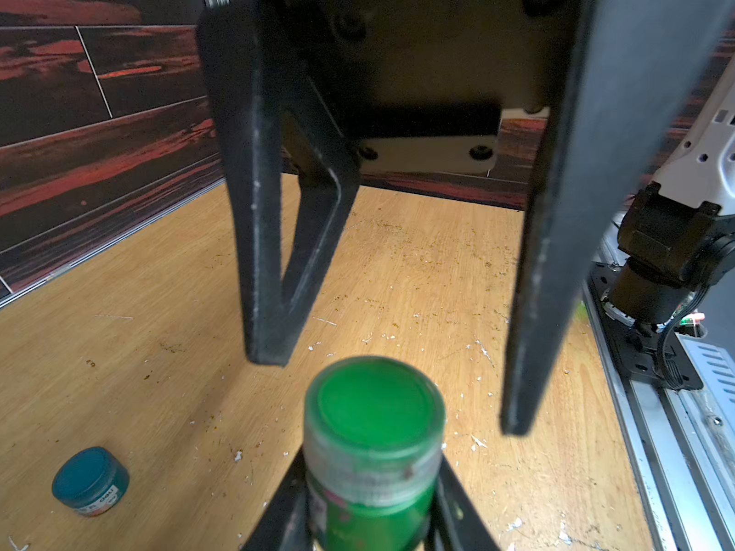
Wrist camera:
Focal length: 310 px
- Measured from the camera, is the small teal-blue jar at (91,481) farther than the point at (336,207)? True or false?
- True.
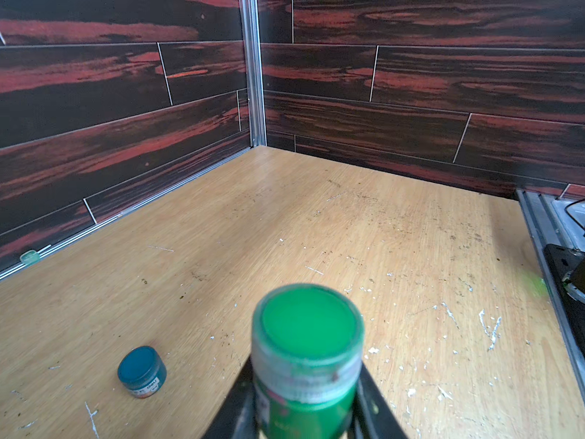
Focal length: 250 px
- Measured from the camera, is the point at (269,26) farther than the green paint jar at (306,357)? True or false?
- True.
